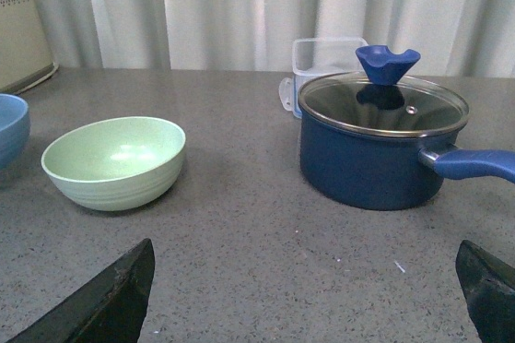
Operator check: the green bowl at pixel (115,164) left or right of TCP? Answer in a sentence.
To center on the green bowl at pixel (115,164), the arm must translate left.

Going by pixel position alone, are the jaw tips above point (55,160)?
No.

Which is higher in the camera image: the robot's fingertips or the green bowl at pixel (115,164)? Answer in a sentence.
The green bowl at pixel (115,164) is higher in the camera image.

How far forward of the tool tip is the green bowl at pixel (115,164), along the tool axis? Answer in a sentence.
Along the tool axis, the green bowl at pixel (115,164) sits beyond the tool tip by 28.8cm.

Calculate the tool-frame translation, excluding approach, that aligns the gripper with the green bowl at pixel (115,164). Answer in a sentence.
The in-plane displacement from the gripper axis to the green bowl at pixel (115,164) amounts to 18.5cm to the left and 13.9cm down.

